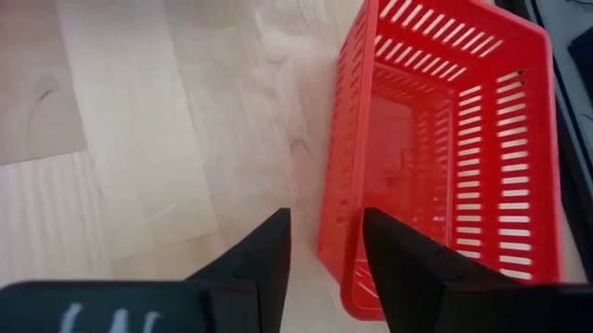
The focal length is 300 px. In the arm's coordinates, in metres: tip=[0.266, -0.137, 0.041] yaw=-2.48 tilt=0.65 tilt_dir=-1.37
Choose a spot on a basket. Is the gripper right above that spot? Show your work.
Basket: pixel (443, 157)
Where the gripper would land: (289, 222)
Error right in the image ~ 0.100 m
Error up in the image ~ 0.042 m
Image right, in the arm's axes = (cos(yaw), sin(yaw)) = (cos(-2.48), sin(-2.48)) = (-0.789, -0.614)
Image up, in the arm's axes = (-sin(yaw), cos(yaw)) = (0.614, -0.789)
Move = error right * image right + error up * image up = 0.100 * (-0.789, -0.614) + 0.042 * (0.614, -0.789) = (-0.053, -0.095) m
New position = tip + move = (0.266, -0.137) + (-0.053, -0.095) = (0.213, -0.232) m
Distance to move = sqrt((-0.053)**2 + (-0.095)**2) = 0.109 m
Lined up (within 0.02 m)? 0.109 >= 0.02, so no
